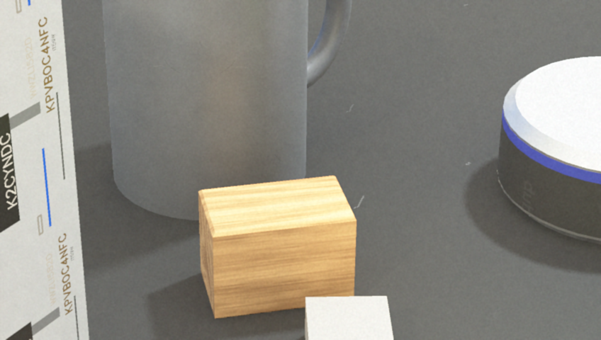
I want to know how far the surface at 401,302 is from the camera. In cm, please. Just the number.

46.2

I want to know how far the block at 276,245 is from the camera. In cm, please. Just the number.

44.2

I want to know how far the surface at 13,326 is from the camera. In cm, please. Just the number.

33.8

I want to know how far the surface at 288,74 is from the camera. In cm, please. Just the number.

48.9

